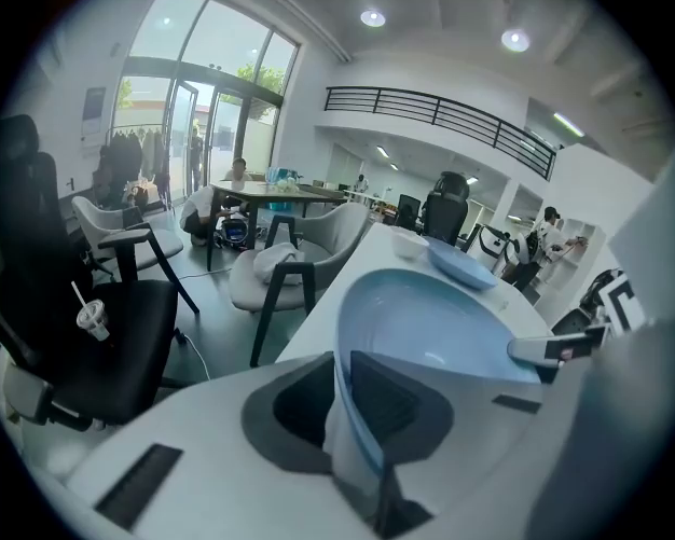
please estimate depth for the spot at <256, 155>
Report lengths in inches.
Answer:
Its depth is about 127.1 inches.
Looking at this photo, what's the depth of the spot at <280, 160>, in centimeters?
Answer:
Around 364.2 centimeters.
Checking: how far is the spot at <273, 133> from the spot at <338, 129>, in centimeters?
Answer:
I get 231.8 centimeters.
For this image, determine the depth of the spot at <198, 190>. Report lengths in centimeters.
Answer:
It's 122.5 centimeters away.
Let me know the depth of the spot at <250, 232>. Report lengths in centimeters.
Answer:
Its depth is about 81.4 centimeters.
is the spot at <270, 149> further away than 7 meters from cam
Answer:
no
